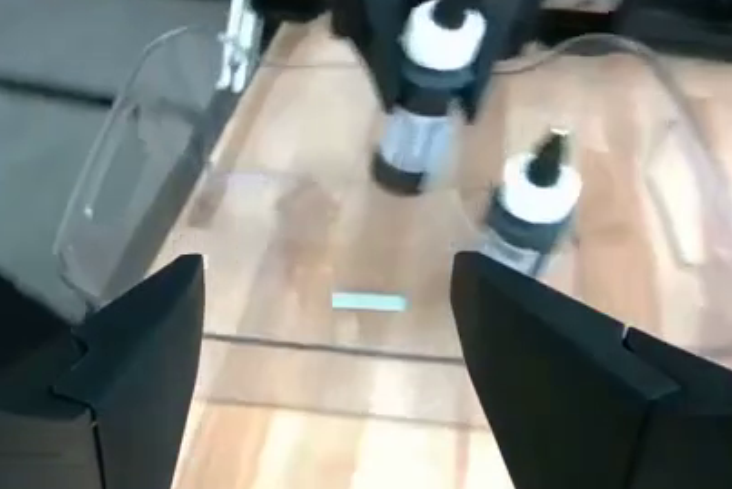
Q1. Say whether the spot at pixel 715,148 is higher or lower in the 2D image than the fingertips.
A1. Higher.

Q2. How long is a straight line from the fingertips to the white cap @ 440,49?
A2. 14.8 centimeters.

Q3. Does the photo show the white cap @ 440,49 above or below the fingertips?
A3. Above.

